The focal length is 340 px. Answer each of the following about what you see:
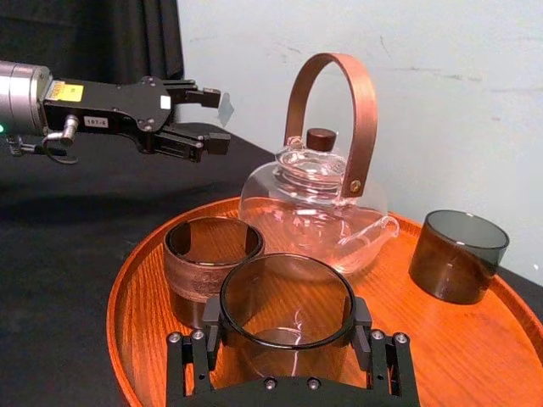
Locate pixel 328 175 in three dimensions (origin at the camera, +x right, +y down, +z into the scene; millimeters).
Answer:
(46, -28, 276)

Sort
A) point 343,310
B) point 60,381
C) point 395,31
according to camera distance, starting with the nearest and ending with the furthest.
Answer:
1. point 343,310
2. point 60,381
3. point 395,31

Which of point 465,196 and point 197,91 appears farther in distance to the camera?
point 465,196

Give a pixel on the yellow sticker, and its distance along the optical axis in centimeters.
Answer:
(64, 91), 27.4 centimeters

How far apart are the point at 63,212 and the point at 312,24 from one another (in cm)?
43.6

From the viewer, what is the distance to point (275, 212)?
0.280 metres

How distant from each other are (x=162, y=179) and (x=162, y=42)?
0.528 meters

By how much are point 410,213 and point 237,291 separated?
32.5 centimetres

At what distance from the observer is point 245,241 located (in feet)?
0.866

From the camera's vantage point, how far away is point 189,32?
0.827m

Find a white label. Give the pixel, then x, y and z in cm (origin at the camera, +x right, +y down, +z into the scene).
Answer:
[96,122], at (-14.8, -7.2, 27.6)

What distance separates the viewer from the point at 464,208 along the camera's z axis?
1.249 feet

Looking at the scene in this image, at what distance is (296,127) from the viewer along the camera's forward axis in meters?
0.346

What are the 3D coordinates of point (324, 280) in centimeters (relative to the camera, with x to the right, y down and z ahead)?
(2.9, 4.0, 18.7)

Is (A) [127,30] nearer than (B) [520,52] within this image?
No

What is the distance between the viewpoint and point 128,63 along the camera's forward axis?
2.722 ft

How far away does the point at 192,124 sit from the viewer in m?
0.798

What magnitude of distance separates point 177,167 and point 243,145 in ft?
0.581

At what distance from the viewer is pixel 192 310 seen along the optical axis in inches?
8.86
